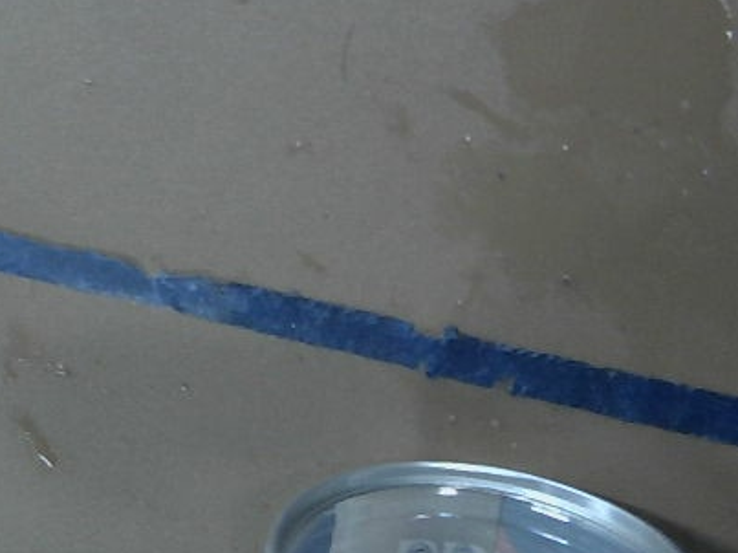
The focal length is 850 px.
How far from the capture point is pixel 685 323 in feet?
0.561

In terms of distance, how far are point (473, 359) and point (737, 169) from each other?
0.064 m

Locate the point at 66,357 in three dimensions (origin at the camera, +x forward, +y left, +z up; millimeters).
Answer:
(201, 71, -19)

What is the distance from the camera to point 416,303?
18.2 centimetres

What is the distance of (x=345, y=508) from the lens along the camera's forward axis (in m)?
0.174

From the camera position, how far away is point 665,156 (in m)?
0.167

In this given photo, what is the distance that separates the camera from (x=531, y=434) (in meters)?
0.181

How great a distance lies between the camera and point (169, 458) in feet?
0.656

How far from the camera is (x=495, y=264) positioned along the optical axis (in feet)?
0.581

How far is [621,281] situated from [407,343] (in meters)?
0.046

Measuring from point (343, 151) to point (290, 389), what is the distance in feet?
0.178

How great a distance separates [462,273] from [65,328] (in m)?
0.095

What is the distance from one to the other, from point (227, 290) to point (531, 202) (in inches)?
2.72

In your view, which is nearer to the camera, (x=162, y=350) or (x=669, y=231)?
(x=669, y=231)

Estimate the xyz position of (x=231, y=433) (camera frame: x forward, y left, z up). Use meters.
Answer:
(0.196, 0.032, -0.036)

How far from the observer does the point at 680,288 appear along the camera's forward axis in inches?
6.70

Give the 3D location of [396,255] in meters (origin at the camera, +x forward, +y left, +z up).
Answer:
(0.181, -0.006, 0.004)

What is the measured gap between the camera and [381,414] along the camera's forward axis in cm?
18.7

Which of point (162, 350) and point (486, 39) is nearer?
point (486, 39)

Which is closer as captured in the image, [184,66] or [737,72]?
[737,72]

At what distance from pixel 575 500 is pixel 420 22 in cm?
10.3
